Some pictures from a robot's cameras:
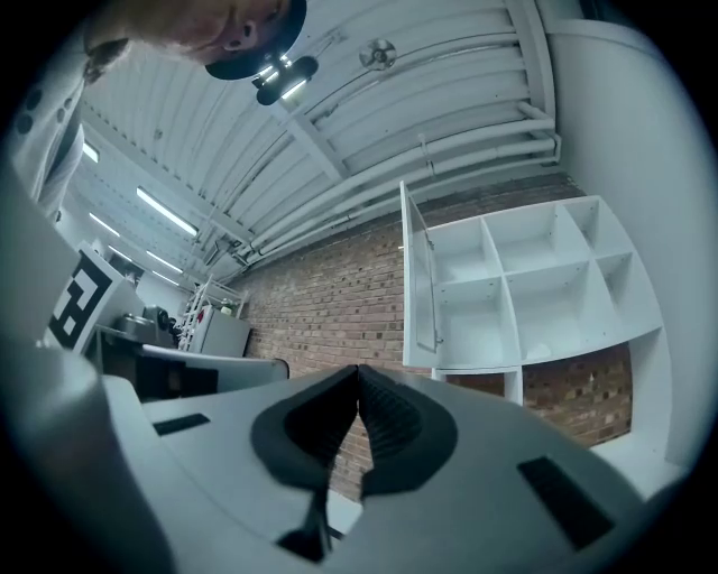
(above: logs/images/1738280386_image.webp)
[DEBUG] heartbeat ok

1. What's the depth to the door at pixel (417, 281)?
The depth of the door at pixel (417, 281) is 0.4 m.
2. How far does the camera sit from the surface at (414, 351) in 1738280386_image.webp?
The surface at (414, 351) in 1738280386_image.webp is at a depth of 0.3 m.
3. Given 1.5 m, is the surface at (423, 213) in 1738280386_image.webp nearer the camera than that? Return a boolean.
true
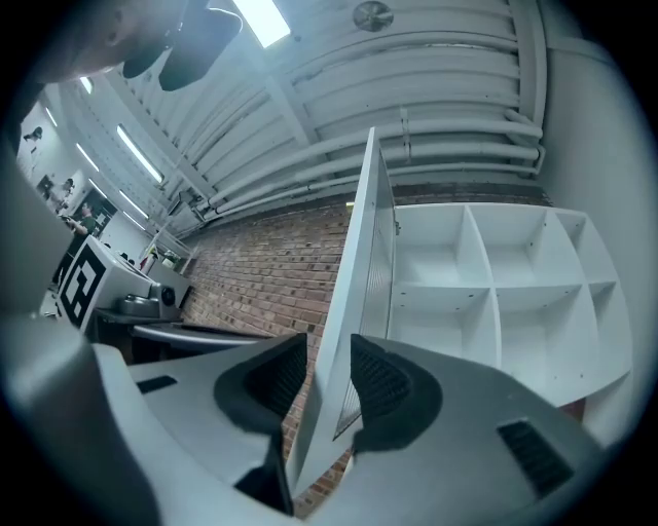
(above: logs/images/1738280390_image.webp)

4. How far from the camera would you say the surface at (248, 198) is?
The distance between the lens and the surface at (248, 198) is 1.5 m.
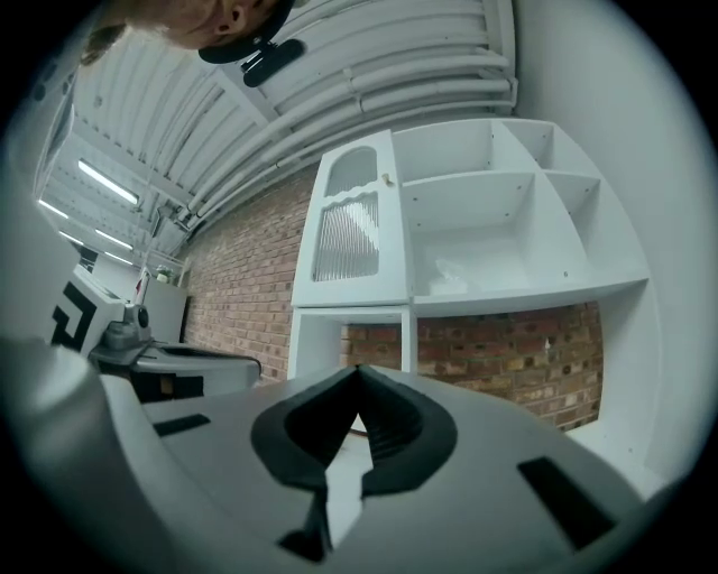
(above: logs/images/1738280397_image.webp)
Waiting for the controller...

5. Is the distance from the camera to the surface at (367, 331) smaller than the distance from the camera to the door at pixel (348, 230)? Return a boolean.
false
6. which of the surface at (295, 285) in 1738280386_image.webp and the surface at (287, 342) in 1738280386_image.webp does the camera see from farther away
Of the surface at (295, 285) in 1738280386_image.webp and the surface at (287, 342) in 1738280386_image.webp, the camera is farther from the surface at (295, 285) in 1738280386_image.webp.
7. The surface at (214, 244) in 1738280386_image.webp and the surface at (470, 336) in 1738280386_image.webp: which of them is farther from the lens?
When the surface at (214, 244) in 1738280386_image.webp and the surface at (470, 336) in 1738280386_image.webp are compared by camera distance, the farther is the surface at (214, 244) in 1738280386_image.webp.
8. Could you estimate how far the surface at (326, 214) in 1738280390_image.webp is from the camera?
From where the picture was taken, the surface at (326, 214) in 1738280390_image.webp is about 1.2 m away.
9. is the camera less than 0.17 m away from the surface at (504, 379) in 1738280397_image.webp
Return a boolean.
false
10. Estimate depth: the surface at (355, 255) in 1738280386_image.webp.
The depth of the surface at (355, 255) in 1738280386_image.webp is 1.4 m.
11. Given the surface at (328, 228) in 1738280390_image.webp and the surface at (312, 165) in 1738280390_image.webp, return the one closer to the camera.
Of the surface at (328, 228) in 1738280390_image.webp and the surface at (312, 165) in 1738280390_image.webp, the camera is closer to the surface at (328, 228) in 1738280390_image.webp.
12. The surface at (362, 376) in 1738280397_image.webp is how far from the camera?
Seen from the camera, the surface at (362, 376) in 1738280397_image.webp lies at a depth of 0.1 m.
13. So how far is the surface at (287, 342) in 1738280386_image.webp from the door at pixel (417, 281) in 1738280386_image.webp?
The segment joining the surface at (287, 342) in 1738280386_image.webp and the door at pixel (417, 281) in 1738280386_image.webp has a length of 1.3 m.
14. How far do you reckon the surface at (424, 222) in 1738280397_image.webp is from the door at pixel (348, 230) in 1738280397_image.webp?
A string stretched from the surface at (424, 222) in 1738280397_image.webp to the door at pixel (348, 230) in 1738280397_image.webp would measure 0.3 m.
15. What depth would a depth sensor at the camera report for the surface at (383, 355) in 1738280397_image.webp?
The picture puts the surface at (383, 355) in 1738280397_image.webp at a depth of 0.6 m.
